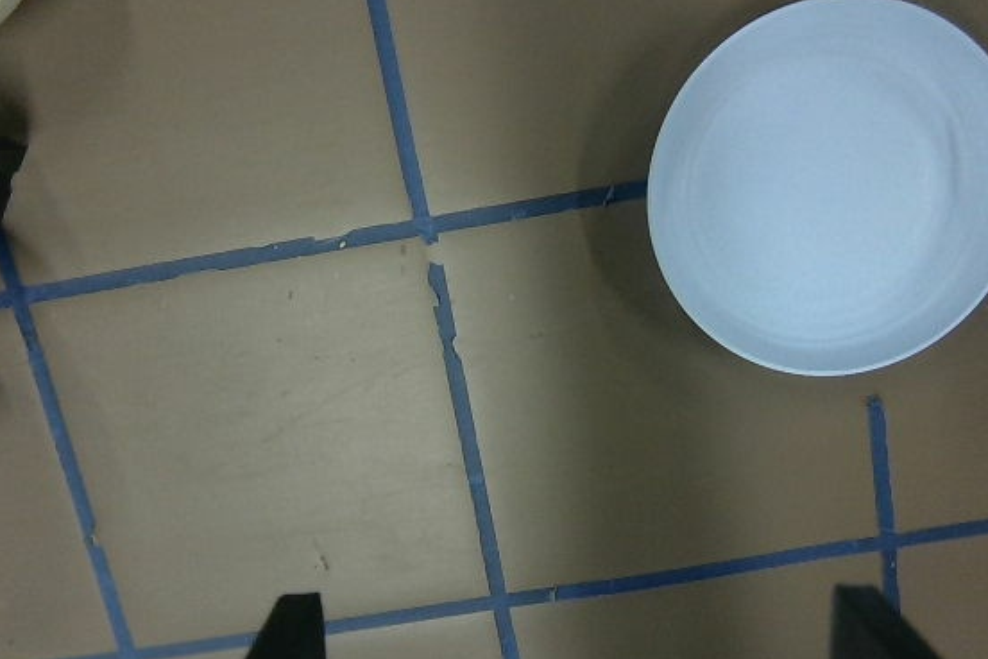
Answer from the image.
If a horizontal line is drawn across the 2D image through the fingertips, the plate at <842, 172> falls above it.
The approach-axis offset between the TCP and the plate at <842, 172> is 0.304 metres.
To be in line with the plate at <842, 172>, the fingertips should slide 0.171 metres to the right.
